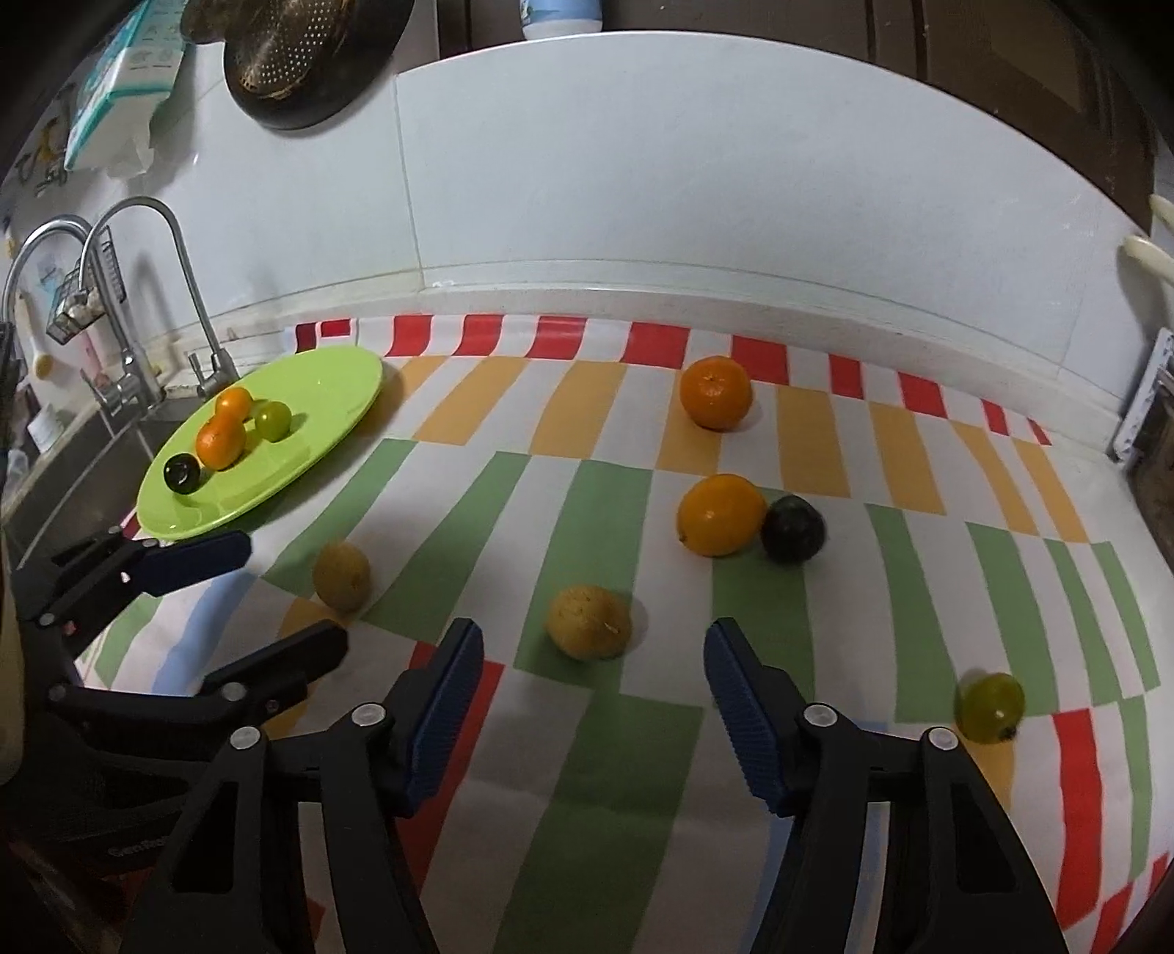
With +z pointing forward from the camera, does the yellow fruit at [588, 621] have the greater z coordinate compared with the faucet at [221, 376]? no
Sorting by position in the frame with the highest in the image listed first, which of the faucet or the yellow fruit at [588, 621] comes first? the faucet
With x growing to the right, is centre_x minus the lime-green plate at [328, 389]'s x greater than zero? yes
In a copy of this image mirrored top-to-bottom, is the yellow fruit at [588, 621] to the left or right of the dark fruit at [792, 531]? left
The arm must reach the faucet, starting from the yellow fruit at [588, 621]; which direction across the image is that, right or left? left
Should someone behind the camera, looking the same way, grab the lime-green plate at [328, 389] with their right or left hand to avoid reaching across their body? left
